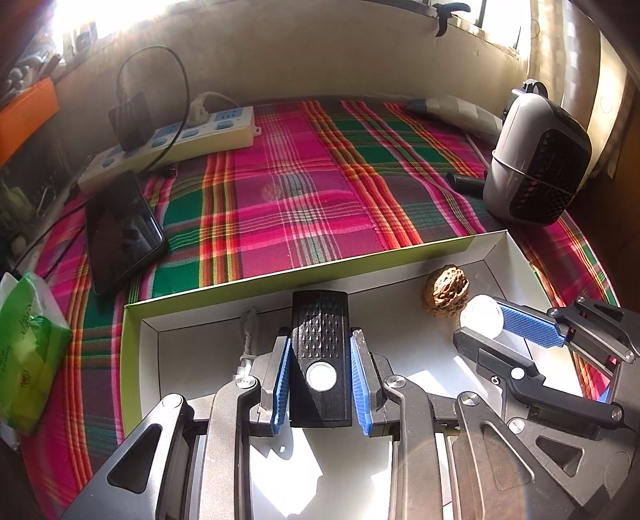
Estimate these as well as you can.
The power strip at pixel (183,139) sits 0.211 m from the camera.
Measured from the camera, the farther of the dark phone at pixel (120,228) and the brown walnut at pixel (446,292) is the dark phone.
The scene depth at the cloth at pixel (300,200) is 0.188 m.
The camera sees the spot at (325,244) at a depth of 0.165 m.
Behind the small black cylinder at pixel (464,182), at a greater camera distance, sits the spot at (279,94), by 0.111 m.
Between the spot at (387,370) and the white round-topped bottle at pixel (480,316), the more distant from the lens is the white round-topped bottle at pixel (480,316).
